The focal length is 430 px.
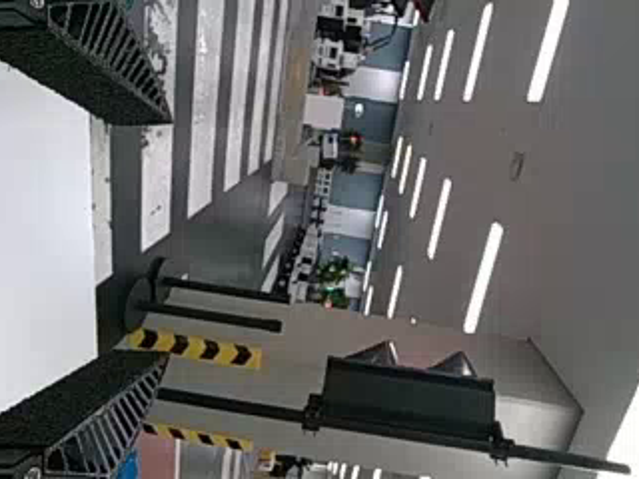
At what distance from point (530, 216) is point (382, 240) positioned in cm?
897.3

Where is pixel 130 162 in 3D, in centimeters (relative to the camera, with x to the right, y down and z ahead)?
(-99.2, -40.6, 228.5)

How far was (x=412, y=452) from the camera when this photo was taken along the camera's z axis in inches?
104.64

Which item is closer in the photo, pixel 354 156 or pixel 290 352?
pixel 290 352

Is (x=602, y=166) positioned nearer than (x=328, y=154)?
Yes

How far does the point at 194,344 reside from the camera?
8.485ft

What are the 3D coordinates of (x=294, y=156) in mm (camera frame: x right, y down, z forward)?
(-412, -1386, 7229)

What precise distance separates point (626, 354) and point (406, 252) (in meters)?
6.759

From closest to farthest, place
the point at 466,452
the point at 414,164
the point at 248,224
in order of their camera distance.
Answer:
the point at 466,452
the point at 248,224
the point at 414,164

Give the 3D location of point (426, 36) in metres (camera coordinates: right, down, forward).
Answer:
(2.678, -5.086, 10.727)

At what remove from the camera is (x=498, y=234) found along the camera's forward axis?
13.548ft

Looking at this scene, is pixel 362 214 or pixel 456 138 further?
pixel 362 214

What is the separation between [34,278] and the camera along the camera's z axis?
21.54 inches

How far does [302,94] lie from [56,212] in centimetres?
721.2

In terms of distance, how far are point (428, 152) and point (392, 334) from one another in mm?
5968

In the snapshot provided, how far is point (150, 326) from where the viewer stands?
2.662m

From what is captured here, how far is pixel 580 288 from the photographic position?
2.673 m

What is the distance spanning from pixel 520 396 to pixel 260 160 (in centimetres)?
422.9

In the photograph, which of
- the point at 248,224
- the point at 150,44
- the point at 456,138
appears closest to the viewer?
the point at 150,44

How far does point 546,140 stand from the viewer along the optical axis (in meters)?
3.469

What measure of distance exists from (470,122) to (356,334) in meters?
3.965

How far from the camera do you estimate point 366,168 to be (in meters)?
14.682

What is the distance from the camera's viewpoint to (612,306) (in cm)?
235.1
